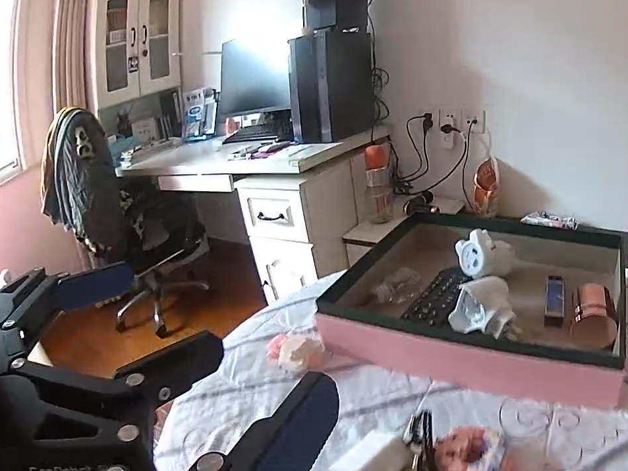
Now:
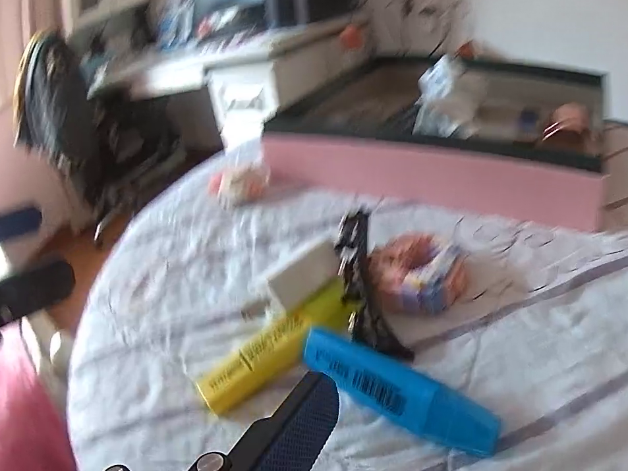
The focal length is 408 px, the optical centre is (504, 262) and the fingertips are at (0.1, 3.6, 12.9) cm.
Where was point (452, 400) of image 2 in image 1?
out of view
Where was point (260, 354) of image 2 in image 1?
out of view
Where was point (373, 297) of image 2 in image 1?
out of view
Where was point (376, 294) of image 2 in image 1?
out of view
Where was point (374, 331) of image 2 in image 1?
out of view
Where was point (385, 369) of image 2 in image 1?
out of view
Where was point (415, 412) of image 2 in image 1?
out of view
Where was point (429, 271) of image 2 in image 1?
[484, 464]
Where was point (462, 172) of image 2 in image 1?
[501, 365]
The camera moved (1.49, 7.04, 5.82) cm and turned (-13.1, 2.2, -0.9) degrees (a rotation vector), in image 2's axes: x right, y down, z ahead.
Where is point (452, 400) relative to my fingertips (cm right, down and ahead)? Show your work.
Match in image 1: out of view, so can't triangulate
Depth by eye ~ 15.8 cm
Right of the camera ~ -2.1 cm
Down from the camera ~ 5.6 cm
From the fingertips = (right, down, depth) - fingertips = (-2.1, 5.6, 15.8) - (0.1, 3.6, 12.9) = (-2.2, 2.0, 2.9) cm
Is that point where the fingertips would close? no
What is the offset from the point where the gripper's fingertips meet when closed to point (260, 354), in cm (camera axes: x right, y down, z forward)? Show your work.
Match in image 1: out of view, so can't triangulate
Depth by eye ~ 17.1 cm
Right of the camera ~ -12.0 cm
Down from the camera ~ 4.5 cm
From the fingertips = (right, down, depth) - fingertips = (-12.0, 4.5, 17.1) - (0.1, 3.6, 12.9) = (-12.1, 0.9, 4.2) cm
Is that point where the fingertips would close? no
